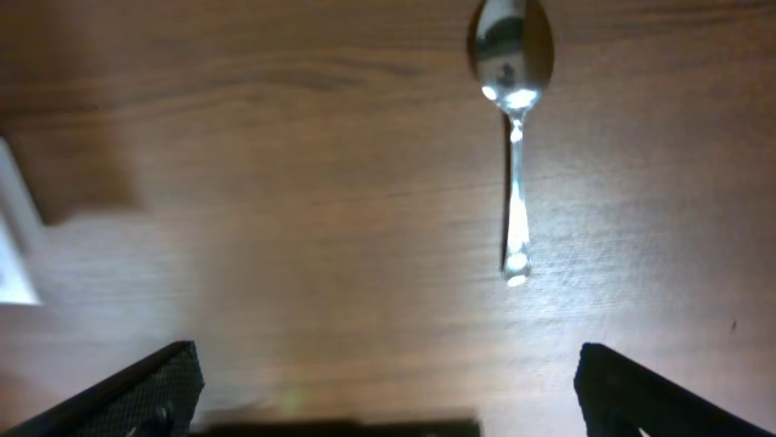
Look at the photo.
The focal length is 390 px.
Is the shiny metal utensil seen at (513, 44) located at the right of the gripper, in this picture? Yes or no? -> Yes
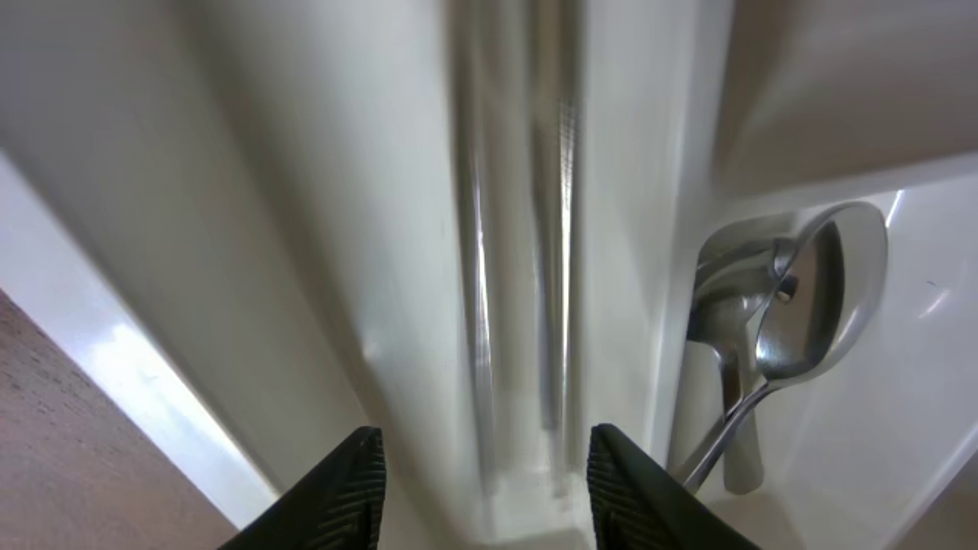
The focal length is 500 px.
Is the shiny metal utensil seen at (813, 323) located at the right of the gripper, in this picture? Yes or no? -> Yes
